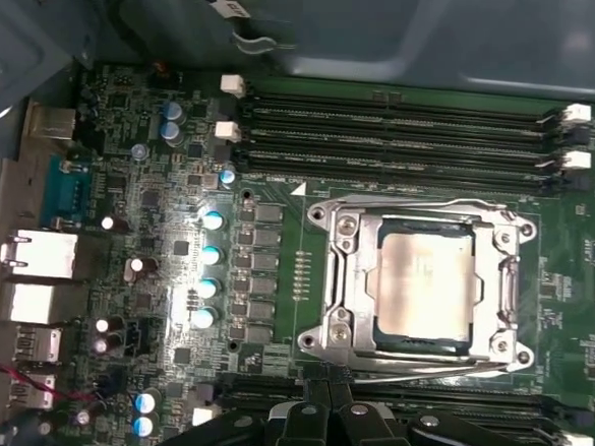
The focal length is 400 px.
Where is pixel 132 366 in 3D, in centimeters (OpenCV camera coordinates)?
(-7.2, 6.3, 17.5)

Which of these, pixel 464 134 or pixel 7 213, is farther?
pixel 464 134

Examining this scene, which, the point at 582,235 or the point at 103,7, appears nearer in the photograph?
the point at 103,7

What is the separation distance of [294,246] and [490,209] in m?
0.09

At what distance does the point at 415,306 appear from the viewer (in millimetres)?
171

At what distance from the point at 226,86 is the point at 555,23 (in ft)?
0.41

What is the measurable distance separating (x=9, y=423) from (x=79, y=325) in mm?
42

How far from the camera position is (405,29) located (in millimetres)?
154

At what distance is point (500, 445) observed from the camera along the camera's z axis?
0.10 meters

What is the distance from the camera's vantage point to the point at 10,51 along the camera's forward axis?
0.12 metres

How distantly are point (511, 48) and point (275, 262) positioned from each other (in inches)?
5.06

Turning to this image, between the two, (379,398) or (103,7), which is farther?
(379,398)

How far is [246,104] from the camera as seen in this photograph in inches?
6.90

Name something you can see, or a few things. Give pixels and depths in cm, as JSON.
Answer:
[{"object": "cpu", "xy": [425, 278], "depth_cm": 17.2}]

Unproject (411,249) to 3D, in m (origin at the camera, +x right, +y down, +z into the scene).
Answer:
(0.049, 0.012, 0.174)

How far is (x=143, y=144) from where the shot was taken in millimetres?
185

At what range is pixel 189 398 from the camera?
0.567ft

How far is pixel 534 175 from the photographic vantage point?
18.3 centimetres
